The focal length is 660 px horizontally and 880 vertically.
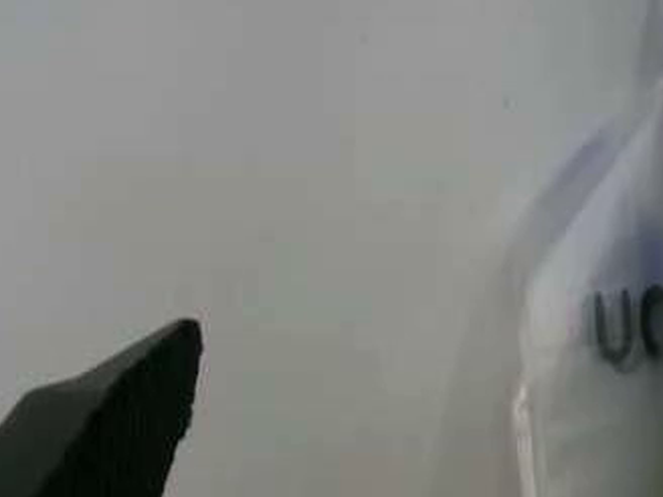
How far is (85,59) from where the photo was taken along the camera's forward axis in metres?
0.40

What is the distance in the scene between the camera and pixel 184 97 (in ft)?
1.32

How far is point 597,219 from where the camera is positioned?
36.8 cm

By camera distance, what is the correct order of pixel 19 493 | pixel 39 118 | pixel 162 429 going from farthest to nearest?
pixel 39 118, pixel 162 429, pixel 19 493

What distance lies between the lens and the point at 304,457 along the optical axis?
1.328 feet

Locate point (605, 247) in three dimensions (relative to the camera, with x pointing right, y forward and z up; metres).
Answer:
(0.156, 0.361, 0.001)

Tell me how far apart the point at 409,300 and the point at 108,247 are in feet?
0.59

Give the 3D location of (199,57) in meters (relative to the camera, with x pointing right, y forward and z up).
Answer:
(-0.075, 0.402, 0.082)

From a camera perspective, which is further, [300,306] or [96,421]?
[300,306]

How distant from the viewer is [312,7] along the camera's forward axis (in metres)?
0.41

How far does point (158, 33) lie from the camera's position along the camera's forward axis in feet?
1.32

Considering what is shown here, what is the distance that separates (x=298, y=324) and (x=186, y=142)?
0.10 meters

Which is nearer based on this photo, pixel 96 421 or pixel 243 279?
pixel 96 421

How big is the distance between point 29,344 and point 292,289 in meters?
0.15

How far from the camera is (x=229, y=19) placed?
0.40 m

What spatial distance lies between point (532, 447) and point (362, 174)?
159 millimetres

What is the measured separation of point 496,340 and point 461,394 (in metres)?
0.03

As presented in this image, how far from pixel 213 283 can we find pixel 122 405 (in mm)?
305

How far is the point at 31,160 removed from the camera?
0.40 metres

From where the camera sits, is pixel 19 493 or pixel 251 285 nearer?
pixel 19 493

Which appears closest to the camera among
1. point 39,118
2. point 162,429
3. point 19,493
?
point 19,493

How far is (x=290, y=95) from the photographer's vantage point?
40.5 cm

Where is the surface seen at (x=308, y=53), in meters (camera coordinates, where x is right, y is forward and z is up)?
(-0.012, 0.406, 0.086)
